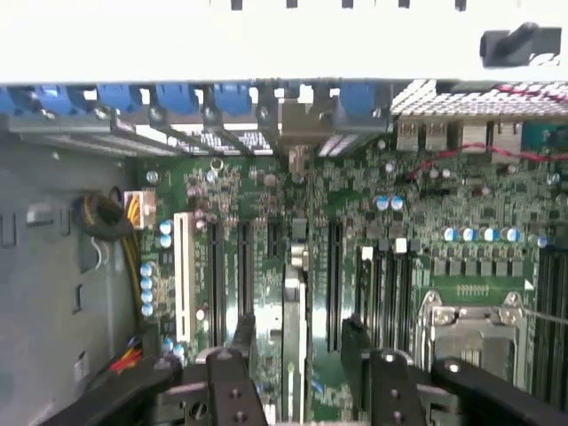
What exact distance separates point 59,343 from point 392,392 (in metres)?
0.17

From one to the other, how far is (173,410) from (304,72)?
0.297ft

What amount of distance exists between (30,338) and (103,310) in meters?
0.06

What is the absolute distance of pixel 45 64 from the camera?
88 mm

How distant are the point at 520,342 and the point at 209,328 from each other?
215mm

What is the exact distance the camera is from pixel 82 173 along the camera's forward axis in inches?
7.46

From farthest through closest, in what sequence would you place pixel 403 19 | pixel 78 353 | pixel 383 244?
1. pixel 383 244
2. pixel 78 353
3. pixel 403 19

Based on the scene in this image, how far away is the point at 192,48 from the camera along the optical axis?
0.283ft

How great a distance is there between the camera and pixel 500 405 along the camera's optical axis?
79 millimetres

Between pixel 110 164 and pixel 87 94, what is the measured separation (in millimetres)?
100

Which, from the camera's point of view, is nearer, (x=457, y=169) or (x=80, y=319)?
(x=80, y=319)

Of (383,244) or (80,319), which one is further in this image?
(383,244)

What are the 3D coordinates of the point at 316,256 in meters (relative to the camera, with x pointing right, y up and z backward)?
(0.023, -0.027, -0.239)

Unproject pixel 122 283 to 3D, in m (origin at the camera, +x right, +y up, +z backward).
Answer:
(-0.108, -0.045, -0.235)

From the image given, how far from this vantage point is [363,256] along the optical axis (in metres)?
0.22

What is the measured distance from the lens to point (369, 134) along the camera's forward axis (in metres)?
0.14

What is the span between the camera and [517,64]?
8.5 centimetres

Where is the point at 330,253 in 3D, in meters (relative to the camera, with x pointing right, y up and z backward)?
(0.032, -0.025, -0.239)

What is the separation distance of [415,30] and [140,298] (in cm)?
23.1

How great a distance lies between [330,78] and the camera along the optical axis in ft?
0.28

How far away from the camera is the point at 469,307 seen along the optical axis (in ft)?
0.77

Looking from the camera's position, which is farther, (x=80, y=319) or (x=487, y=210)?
(x=487, y=210)

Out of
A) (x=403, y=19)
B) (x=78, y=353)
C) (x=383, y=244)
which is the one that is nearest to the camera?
(x=403, y=19)
